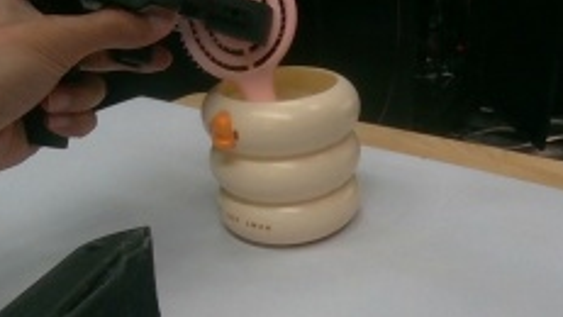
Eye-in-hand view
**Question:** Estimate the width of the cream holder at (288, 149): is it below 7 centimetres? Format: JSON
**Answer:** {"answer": false}

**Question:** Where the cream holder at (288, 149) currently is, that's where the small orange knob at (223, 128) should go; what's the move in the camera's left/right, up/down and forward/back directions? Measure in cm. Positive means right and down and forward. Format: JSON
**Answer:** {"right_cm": 3.9, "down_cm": 1.3, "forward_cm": 0.3}

